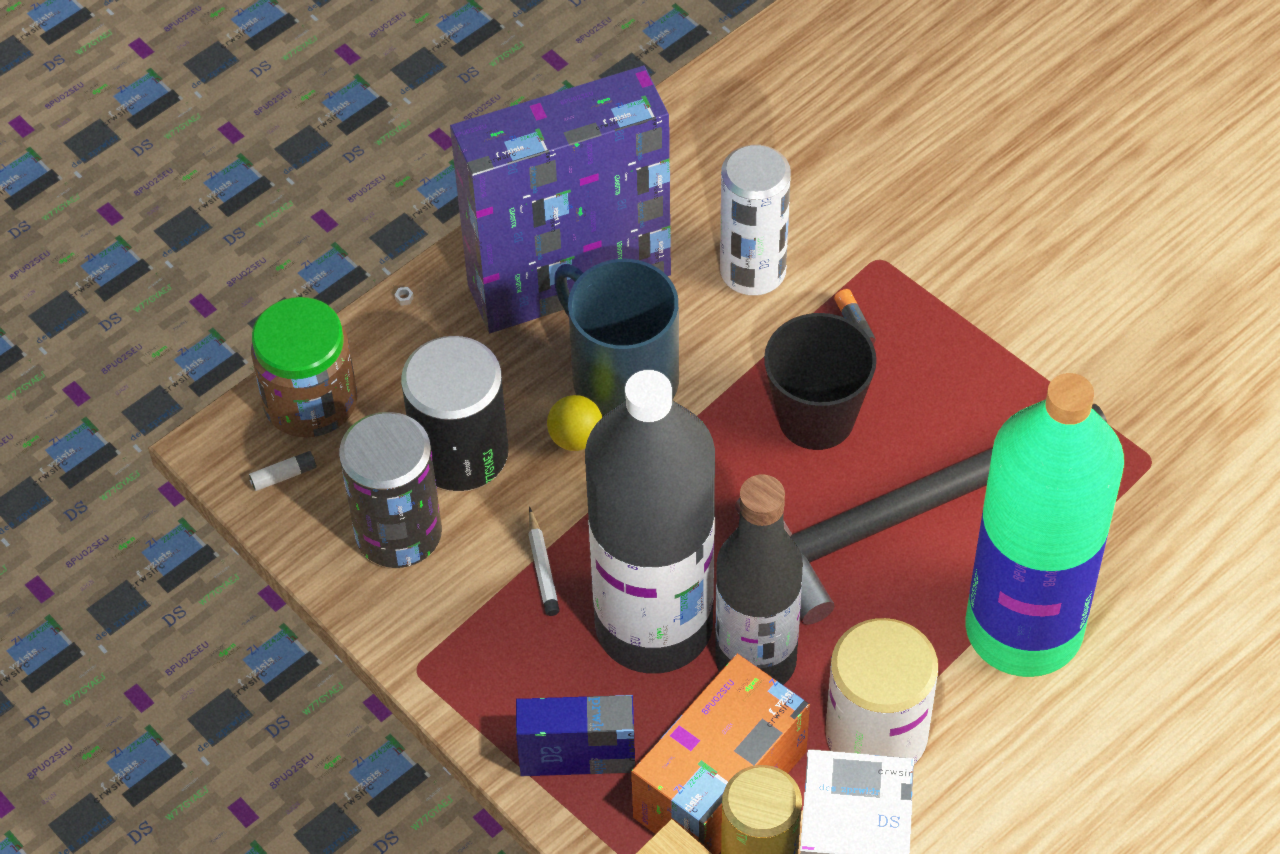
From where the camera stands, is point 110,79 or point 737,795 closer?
point 737,795

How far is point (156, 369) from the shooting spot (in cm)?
324.1

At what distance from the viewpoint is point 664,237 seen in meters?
2.266

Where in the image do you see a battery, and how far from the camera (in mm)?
(282,470), 2203 mm

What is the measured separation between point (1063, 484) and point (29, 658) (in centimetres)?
148.1

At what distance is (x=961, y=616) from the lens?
213.9 cm

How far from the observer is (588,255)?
7.375 ft

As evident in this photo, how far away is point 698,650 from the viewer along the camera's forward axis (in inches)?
83.39

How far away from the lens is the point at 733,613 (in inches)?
79.47

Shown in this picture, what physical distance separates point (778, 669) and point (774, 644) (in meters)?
0.042

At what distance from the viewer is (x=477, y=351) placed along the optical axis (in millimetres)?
2142

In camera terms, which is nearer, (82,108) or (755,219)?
(755,219)

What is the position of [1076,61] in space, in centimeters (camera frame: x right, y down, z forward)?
(36.7, -30.8, 242.7)

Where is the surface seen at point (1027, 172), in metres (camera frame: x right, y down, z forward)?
(0.318, -0.209, 2.364)

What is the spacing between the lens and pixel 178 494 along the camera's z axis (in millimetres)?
3151

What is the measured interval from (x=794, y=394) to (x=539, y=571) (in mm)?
252

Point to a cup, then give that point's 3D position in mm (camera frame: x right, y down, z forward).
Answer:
(819, 377), at (139, -38, 2240)

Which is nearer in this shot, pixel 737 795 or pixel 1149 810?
pixel 737 795

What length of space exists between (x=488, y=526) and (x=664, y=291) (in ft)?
0.734
